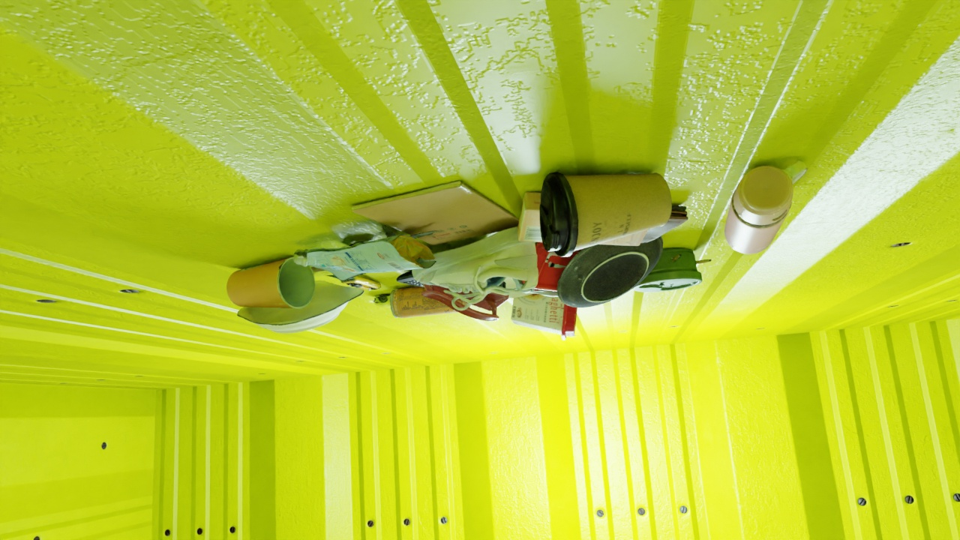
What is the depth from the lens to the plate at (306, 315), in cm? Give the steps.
Edge pixels: (259, 325), (361, 288)
Actual size parallel to the image plane ≈ 17.0 cm
Size in the image = √((361 - 259)² + (325 - 288)²) = 109 px
Focal length ≈ 690 px
Depth = focal length · actual size / size in the image = 690 · 17.0 / 109 = 107.6 cm
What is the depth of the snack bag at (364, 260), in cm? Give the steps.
Edge pixels: (301, 265), (423, 243)
Actual size parallel to the image plane ≈ 17.0 cm
Size in the image = √((423 - 301)² + (265 - 243)²) = 124 px
Depth = focal length · actual size / size in the image = 690 · 17.0 / 124 = 94.6 cm
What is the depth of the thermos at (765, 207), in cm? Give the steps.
Edge pixels: (786, 160), (746, 254)
Actual size parallel to the image plane ≈ 12.5 cm
Size in the image = √((786 - 746)² + (254 - 160)²) = 102 px
Depth = focal length · actual size / size in the image = 690 · 12.5 / 102 = 84.6 cm
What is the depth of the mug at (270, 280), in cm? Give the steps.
Edge pixels: (226, 282), (315, 282)
Actual size parallel to the image plane ≈ 13.6 cm
Size in the image = 315 - 226 = 89 px
Depth = focal length · actual size / size in the image = 690 · 13.6 / 89 = 105.4 cm
